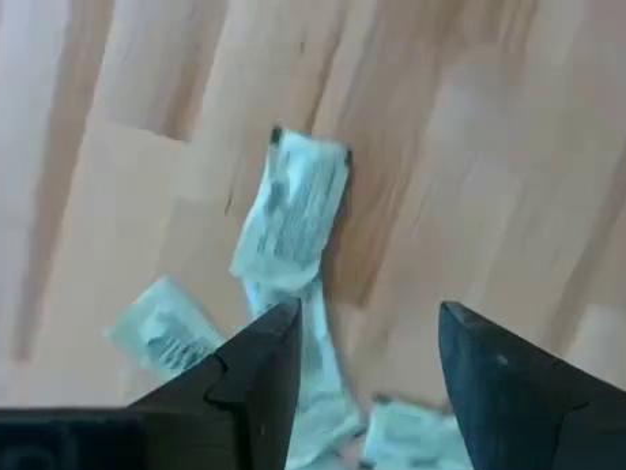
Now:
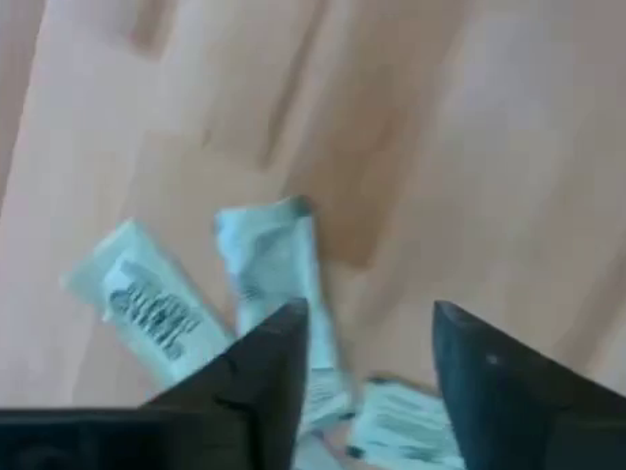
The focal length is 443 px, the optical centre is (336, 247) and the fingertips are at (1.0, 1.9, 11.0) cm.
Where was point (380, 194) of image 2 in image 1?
[374, 244]
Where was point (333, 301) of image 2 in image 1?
[339, 335]
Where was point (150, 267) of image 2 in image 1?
[181, 316]
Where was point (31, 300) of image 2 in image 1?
[75, 352]
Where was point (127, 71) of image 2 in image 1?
[160, 151]
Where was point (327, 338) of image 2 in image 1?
[336, 366]
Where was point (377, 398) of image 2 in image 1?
[383, 415]
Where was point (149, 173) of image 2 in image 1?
[179, 236]
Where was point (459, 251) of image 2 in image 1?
[441, 286]
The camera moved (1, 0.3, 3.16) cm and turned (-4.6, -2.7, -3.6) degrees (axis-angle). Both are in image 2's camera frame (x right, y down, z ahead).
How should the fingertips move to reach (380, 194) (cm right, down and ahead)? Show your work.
In image 1: (374, 244)
Lens distortion: small
Without the rotation = (374, 244) rotated by (4.6, 2.7, 3.6) degrees = (397, 211)
Parallax in x = 397 - 380 = 17 px
Pixels from centre = 397 - 336 = 61 px
Depth = (focal length * move right - pixels from centre * move ahead) / parallax = (443 * 1 - 61 * 3.16) / 17 = (443 - 192.76) / 17 = 250.24 / 17 = 14.7 cm
Right of the camera = (x - centre x) * depth / focal length = (380 - 336) * 14.7 / 443 = 1.5 cm
Down from the camera = (y - centre y) * depth / focal length = (194 - 247) * 14.7 / 443 = -1.8 cm
Offset = (right, down, depth) - fingertips = (1.5, -1.8, 14.7) - (1.0, 1.9, 11.0) = (0.5, -3.7, 3.7) cm
Between the fingers? no
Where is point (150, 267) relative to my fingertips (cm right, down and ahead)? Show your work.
In image 1: (181, 316)
Lens distortion: small
Without the rotation = (181, 316) rotated by (4.6, 2.7, 3.6) degrees = (202, 270)
Parallax in x = 202 - 150 = 52 px
Pixels from centre = 202 - 336 = -134 px
Depth = (focal length * move right - pixels from centre * move ahead) / parallax = (443 * 1 - (-134) * 3.16) / 52 = (443 - (-423.44)) / 52 = 866.44 / 52 = 16.7 cm
Right of the camera = (x - centre x) * depth / focal length = (150 - 336) * 16.7 / 443 = -7.0 cm
Down from the camera = (y - centre y) * depth / focal length = (267 - 247) * 16.7 / 443 = 0.8 cm
Offset = (right, down, depth) - fingertips = (-7.0, 0.8, 16.7) - (1.0, 1.9, 11.0) = (-8.0, -1.1, 5.7) cm
Between the fingers? no
